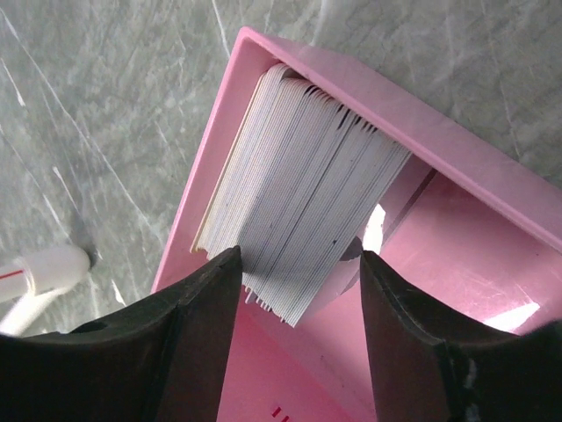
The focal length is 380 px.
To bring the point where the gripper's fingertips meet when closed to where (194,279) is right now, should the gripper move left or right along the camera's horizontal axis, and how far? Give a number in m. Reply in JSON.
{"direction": "left", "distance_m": 0.032}

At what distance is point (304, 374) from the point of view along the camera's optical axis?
21.7cm

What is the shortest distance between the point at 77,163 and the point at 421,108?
0.29 metres

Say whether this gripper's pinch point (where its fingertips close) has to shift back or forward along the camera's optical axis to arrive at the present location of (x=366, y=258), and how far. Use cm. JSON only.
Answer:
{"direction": "back", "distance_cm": 2.0}

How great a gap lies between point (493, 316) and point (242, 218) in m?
0.11

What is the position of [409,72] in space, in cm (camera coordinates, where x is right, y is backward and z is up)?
(5.4, -15.5, 5.8)

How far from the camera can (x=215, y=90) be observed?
0.720 feet

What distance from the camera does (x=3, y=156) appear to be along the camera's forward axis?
0.40m

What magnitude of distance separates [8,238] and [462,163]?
49.1 cm

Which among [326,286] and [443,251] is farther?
[443,251]

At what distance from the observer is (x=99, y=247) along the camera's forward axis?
0.33 metres

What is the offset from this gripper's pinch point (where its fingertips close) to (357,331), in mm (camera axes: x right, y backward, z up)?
(33, -47, -45)

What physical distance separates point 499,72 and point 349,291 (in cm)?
11.9

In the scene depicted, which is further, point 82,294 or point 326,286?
point 82,294

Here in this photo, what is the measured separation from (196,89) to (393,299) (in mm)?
183

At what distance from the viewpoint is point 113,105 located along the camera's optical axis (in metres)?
0.28

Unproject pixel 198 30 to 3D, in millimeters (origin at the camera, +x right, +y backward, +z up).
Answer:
(-46, -217, 101)

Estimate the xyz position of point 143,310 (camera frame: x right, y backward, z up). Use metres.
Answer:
(-0.031, -0.089, -0.022)

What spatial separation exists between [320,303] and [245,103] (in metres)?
0.08

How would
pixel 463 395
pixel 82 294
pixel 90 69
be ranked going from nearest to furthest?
pixel 463 395
pixel 90 69
pixel 82 294

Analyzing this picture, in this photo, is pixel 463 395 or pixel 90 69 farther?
pixel 90 69

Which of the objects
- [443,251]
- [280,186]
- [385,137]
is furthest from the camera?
[443,251]

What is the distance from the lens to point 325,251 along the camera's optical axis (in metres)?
0.13

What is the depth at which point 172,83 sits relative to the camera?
0.24 meters

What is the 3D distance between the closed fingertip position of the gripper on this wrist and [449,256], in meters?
0.07

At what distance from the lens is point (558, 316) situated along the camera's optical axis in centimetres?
14.1

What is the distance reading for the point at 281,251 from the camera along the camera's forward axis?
5.42 inches
